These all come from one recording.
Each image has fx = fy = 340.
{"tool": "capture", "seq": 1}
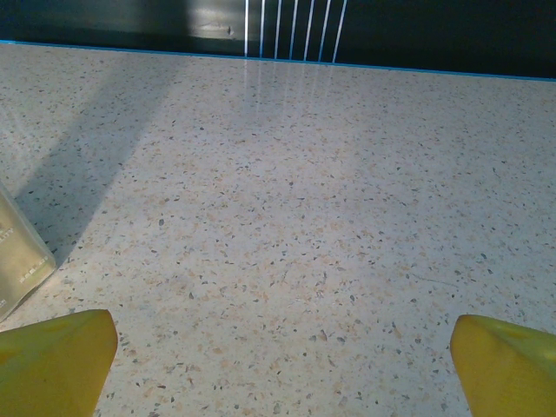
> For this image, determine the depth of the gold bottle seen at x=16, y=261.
16 centimeters
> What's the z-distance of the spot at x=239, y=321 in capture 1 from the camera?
18 centimeters
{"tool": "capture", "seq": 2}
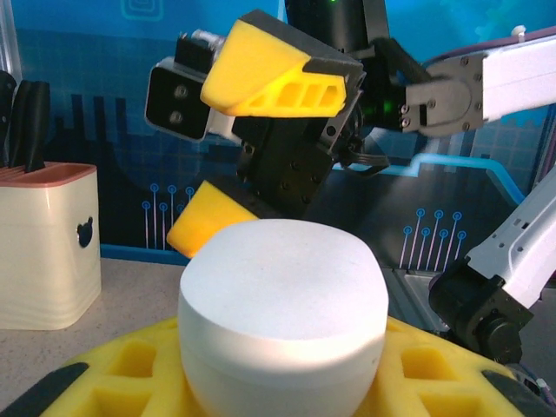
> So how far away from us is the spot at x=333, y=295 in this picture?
6 centimeters
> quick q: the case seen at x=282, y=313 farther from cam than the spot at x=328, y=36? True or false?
false
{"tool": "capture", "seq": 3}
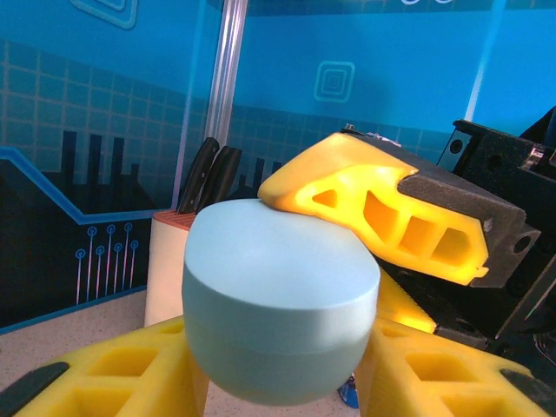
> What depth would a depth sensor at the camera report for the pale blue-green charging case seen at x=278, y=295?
5 centimeters
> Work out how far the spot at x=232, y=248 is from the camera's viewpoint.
6 centimeters
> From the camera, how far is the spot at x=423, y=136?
58 centimeters
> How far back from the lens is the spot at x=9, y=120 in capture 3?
46 centimeters
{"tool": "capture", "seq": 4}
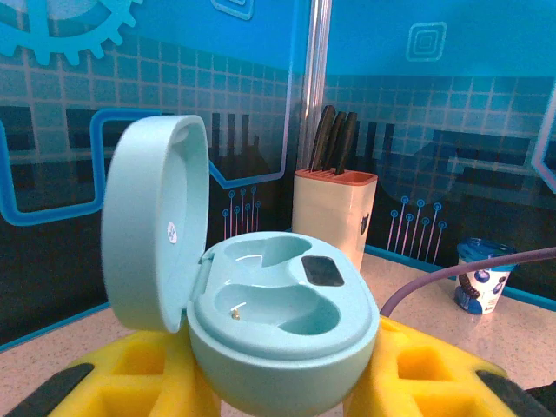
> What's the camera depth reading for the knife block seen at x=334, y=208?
58 centimeters
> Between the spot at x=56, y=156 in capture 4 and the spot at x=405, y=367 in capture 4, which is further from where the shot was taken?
the spot at x=56, y=156 in capture 4
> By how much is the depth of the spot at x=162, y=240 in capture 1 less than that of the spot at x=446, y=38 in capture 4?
48 centimeters
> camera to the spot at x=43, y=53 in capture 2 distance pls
62 centimeters
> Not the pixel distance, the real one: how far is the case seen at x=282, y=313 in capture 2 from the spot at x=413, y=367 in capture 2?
3 centimeters
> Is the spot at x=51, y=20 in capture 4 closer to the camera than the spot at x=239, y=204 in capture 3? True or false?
false
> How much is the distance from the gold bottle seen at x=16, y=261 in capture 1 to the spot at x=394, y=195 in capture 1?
24 centimeters
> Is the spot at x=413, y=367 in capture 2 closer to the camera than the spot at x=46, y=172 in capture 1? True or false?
true
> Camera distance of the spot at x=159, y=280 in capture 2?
59 centimeters
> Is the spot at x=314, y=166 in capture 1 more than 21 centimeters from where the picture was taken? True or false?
true
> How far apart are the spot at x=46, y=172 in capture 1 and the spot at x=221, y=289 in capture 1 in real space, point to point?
16 centimeters
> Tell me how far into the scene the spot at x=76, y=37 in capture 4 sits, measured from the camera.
44 centimeters
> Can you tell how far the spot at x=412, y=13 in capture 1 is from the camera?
40 centimeters
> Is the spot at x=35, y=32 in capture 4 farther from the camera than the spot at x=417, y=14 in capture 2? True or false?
false
